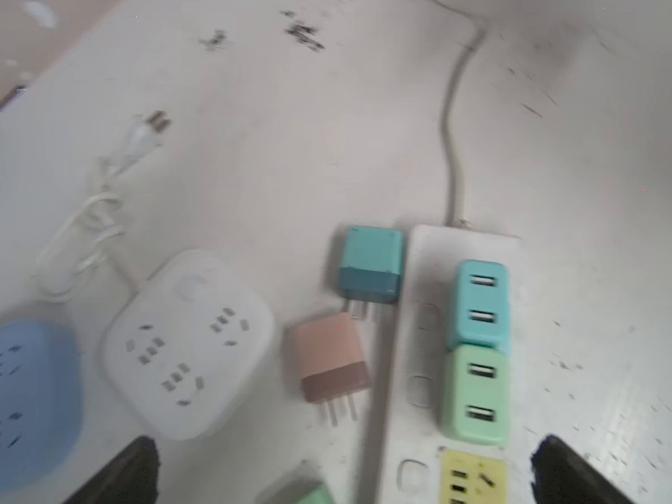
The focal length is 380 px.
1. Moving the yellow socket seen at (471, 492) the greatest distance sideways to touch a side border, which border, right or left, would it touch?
left
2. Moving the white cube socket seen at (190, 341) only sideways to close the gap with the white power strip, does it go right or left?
right
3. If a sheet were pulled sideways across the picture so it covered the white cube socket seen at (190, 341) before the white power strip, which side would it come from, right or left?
left
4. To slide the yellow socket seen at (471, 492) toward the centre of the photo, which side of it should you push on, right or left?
right
